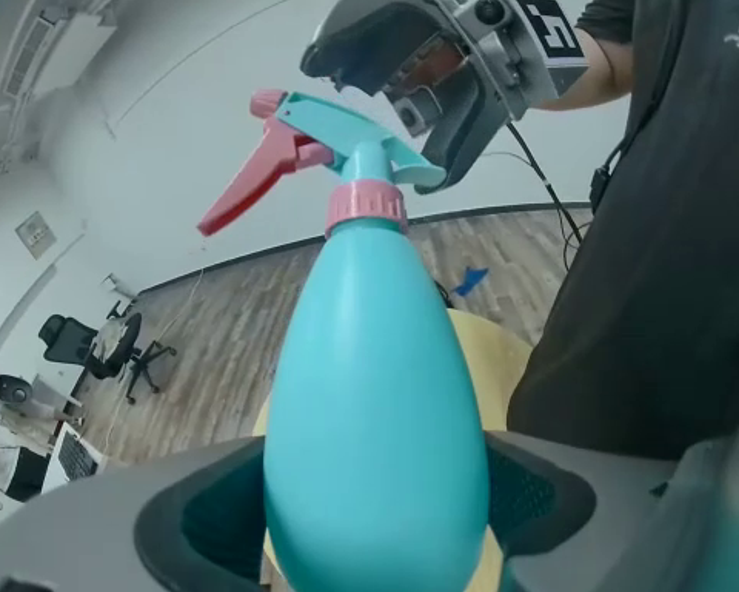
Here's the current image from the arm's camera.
Which is nearest the camera out of pixel (322, 222) and pixel (485, 248)?
A) pixel (322, 222) B) pixel (485, 248)
B)
Please report the distance between the lens and pixel (257, 248).
A) 21 ft B) 10 ft C) 5 ft
B)
Compute the depth of pixel (183, 196) in camera coordinates.
A) 25 ft B) 8 ft C) 14 ft
B)
Pixel (547, 170) — depth?
A) 7 ft B) 4 ft
A)
